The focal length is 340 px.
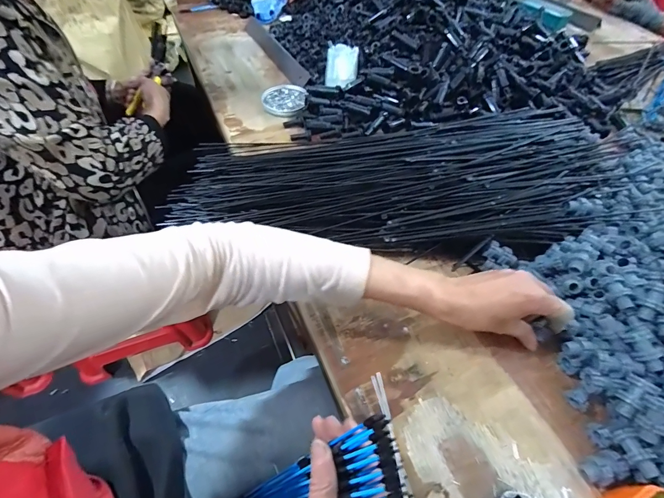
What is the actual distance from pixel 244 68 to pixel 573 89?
674 mm

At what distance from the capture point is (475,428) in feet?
1.118

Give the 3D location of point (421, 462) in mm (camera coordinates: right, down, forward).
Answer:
(85, 202, 321)

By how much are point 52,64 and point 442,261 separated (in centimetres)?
61.7

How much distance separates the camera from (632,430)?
0.309 meters

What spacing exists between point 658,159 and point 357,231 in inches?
21.49

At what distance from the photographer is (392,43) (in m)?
0.685

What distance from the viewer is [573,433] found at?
341 mm

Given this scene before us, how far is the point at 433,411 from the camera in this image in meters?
0.349

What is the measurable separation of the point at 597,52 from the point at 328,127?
0.695m

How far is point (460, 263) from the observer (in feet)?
1.439

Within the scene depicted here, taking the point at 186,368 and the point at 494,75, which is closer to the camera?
the point at 494,75

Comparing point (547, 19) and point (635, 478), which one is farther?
point (547, 19)

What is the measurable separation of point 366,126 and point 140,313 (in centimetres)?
48.5

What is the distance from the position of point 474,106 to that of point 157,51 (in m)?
0.708

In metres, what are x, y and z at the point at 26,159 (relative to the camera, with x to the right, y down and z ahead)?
(-0.429, -0.125, 0.476)

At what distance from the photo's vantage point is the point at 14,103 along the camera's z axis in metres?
0.440

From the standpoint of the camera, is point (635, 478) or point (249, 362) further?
point (249, 362)

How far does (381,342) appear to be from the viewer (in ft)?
1.285

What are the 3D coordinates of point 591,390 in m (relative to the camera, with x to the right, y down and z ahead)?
(0.258, 0.141, 0.338)

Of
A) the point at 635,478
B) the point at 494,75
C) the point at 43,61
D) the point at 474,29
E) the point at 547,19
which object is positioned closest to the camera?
the point at 635,478

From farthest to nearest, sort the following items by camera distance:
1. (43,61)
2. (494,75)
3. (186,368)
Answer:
(186,368), (494,75), (43,61)

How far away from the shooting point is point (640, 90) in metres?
0.717
